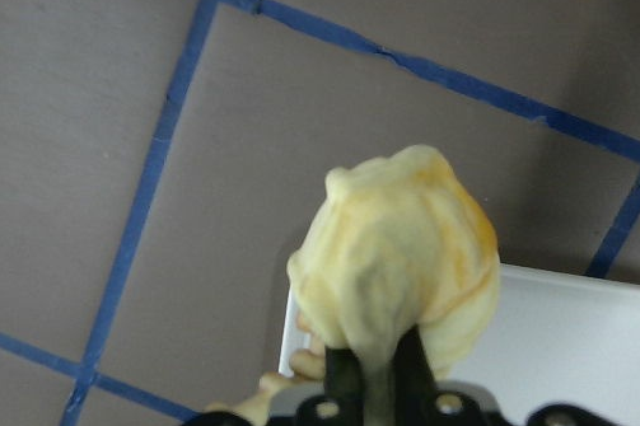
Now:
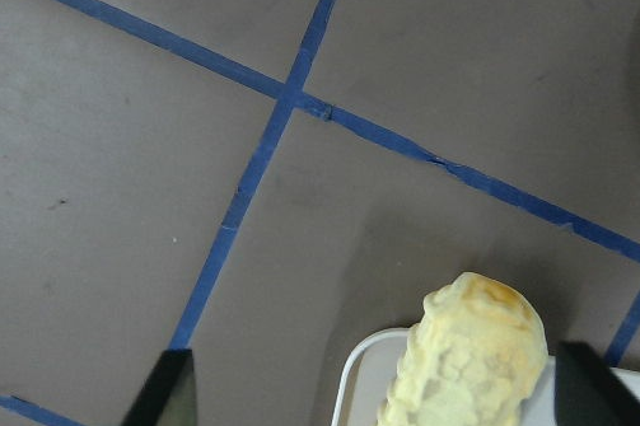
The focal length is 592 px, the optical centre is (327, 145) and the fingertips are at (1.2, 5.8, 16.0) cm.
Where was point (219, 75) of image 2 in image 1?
out of view
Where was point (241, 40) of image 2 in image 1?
out of view
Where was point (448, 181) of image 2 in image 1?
[398, 74]
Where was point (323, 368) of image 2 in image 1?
[274, 286]
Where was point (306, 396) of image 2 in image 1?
[256, 315]
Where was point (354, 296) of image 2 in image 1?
[302, 209]
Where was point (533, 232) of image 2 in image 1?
[501, 128]
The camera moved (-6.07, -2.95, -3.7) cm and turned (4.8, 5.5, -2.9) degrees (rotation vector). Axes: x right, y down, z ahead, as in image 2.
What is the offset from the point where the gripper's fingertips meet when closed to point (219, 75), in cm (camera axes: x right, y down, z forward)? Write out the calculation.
Match in image 1: out of view, so can't triangulate
Depth ~ 32.8 cm
Right of the camera = (x - centre x) * depth / focal length = (219 - 327) * 32.8 / 592 = -6.0 cm
Down from the camera = (y - centre y) * depth / focal length = (75 - 145) * 32.8 / 592 = -3.9 cm
From the fingertips = (right, down, depth) - fingertips = (-6.0, -3.9, 32.8) - (1.2, 5.8, 16.0) = (-7.2, -9.7, 16.8) cm
Is that point where the fingertips would close? no
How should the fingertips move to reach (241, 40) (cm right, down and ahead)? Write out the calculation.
Match in image 1: out of view, so can't triangulate
Depth ~ 32.6 cm
Right of the camera = (x - centre x) * depth / focal length = (241 - 327) * 32.6 / 592 = -4.7 cm
Down from the camera = (y - centre y) * depth / focal length = (40 - 145) * 32.6 / 592 = -5.8 cm
From the fingertips = (right, down, depth) - fingertips = (-4.7, -5.8, 32.6) - (1.2, 5.8, 16.0) = (-5.9, -11.6, 16.6) cm
Is that point where the fingertips would close? no
